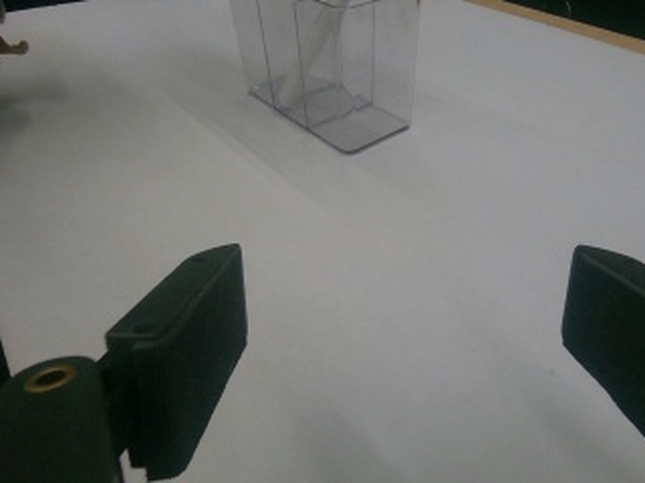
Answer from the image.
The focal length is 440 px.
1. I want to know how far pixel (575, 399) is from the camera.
Somewhere near 15 cm.
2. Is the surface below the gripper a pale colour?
Yes, it is.
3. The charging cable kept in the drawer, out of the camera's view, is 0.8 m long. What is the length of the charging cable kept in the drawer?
The charging cable is 0.8 m long.
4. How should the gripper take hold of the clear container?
Grip it gently by its sides and keep it upright so the thin walls don't bend and nothing inside spills.
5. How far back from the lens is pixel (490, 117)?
It's about 31 cm away.
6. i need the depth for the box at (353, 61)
About 26 cm.
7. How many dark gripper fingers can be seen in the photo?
Two
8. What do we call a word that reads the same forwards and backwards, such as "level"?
A word that reads the same in both directions is called a palindrome.
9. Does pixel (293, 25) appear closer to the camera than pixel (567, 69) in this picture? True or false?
True.
